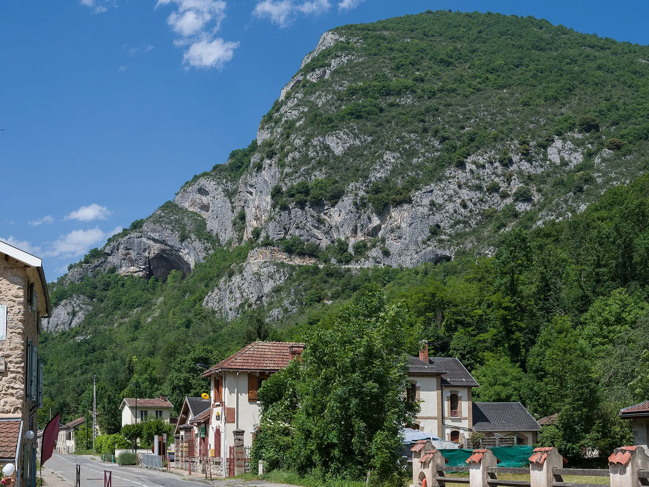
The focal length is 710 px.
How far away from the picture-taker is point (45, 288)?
2170 centimetres

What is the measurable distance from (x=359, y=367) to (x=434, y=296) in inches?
1949

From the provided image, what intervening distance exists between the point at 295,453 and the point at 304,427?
1.33m

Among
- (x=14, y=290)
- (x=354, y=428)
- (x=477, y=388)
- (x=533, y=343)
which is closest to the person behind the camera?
(x=14, y=290)

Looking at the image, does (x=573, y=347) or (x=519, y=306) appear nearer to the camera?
(x=573, y=347)

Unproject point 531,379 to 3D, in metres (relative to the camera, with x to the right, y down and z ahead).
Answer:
(17.48, 11.53, 59.79)

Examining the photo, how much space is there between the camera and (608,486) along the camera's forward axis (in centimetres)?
1537

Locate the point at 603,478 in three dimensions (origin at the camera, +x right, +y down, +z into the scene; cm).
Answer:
(1128, 950, 2862)

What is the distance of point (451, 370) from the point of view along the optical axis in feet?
168

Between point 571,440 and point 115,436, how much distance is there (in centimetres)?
4725

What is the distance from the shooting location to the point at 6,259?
58.9 ft

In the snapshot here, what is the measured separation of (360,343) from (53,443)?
1134cm

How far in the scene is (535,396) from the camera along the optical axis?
191 ft

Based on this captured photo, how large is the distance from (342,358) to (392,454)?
4.03 meters

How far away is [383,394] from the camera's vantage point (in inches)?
1070

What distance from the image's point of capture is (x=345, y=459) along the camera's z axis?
27.2m

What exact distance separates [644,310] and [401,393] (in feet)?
119

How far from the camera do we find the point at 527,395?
58.3 meters

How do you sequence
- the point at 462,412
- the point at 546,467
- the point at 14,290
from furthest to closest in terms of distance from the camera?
the point at 462,412 > the point at 14,290 > the point at 546,467

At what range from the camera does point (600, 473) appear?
1295 cm

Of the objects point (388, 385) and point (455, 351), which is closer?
point (388, 385)

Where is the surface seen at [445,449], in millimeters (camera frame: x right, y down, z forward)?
(6000, 10266, 35219)
